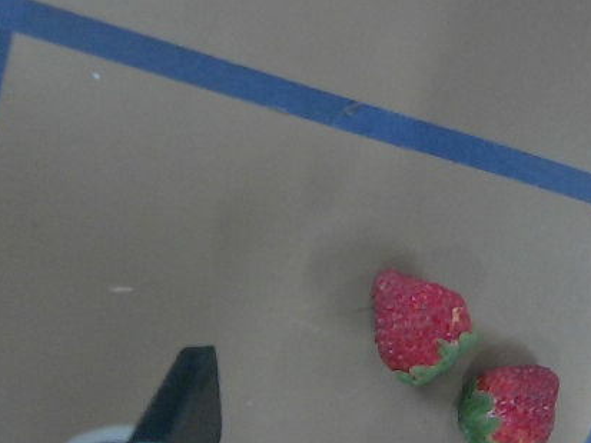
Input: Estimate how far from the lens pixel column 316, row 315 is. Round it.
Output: It's about 9 inches away.
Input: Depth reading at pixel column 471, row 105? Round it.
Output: About 8 inches.
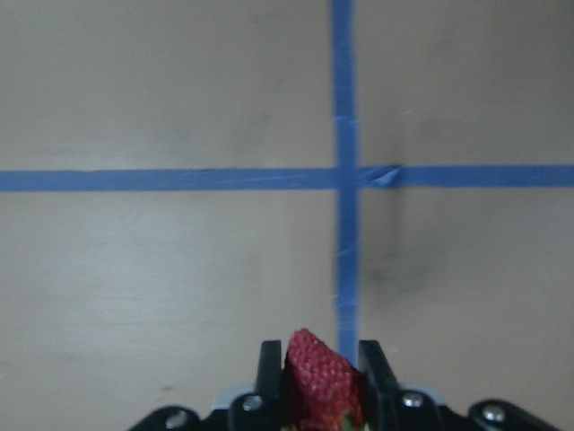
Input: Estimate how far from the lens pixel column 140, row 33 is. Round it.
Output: It's about 7 inches away.
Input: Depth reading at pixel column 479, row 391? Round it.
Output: About 8 inches.
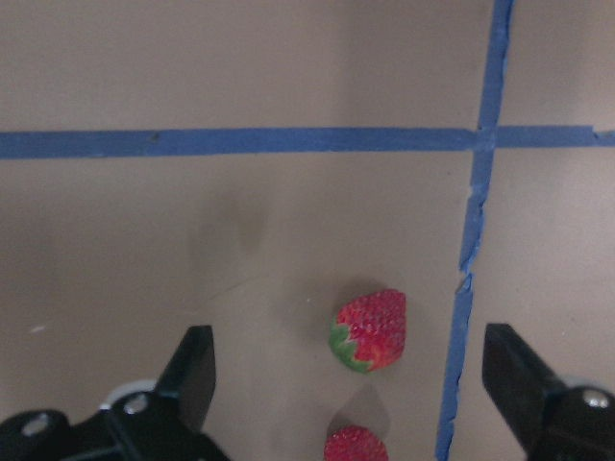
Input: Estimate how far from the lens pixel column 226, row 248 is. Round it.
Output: It's about 7 inches away.
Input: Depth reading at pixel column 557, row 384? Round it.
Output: About 4 inches.
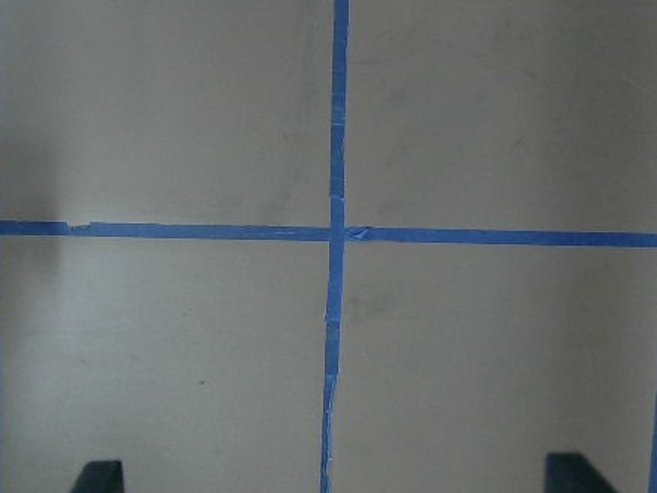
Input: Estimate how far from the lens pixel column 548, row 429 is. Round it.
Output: It's about 20 inches away.
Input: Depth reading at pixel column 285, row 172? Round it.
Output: About 19 inches.
